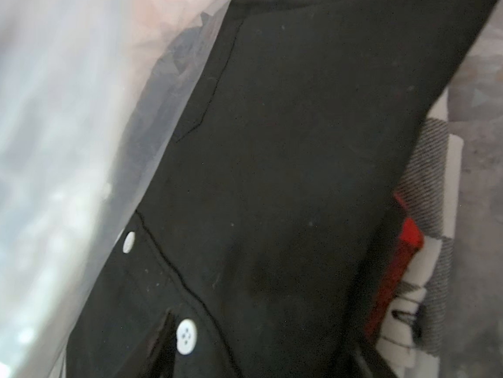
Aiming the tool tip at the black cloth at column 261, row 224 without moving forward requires 0.2 centimetres to the right and 1.6 centimetres up.
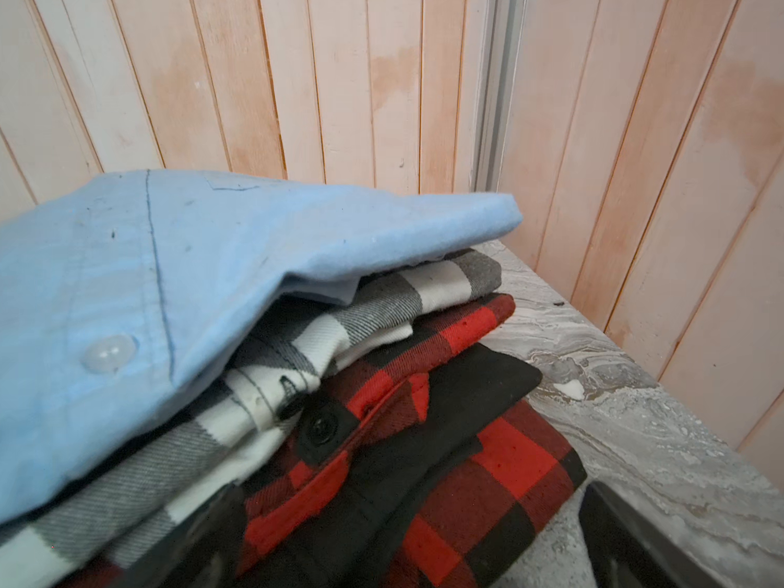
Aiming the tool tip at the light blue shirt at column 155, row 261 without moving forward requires 10.4 centimetres to the left and 4.0 centimetres up.
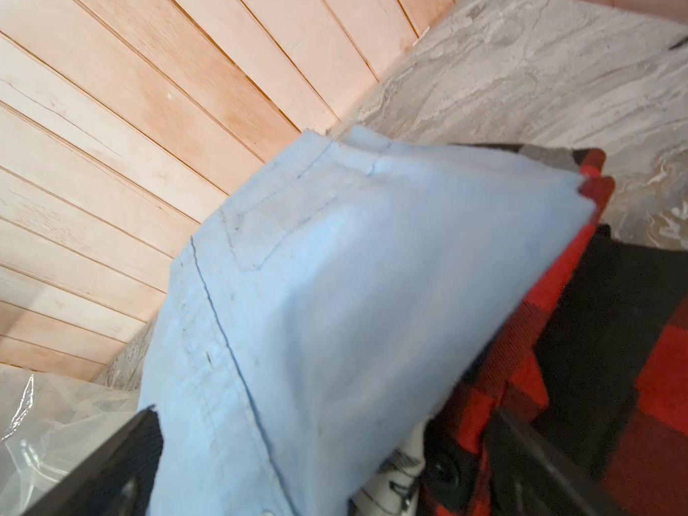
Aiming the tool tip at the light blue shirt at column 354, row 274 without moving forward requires 0.9 centimetres to the right and 1.9 centimetres up.
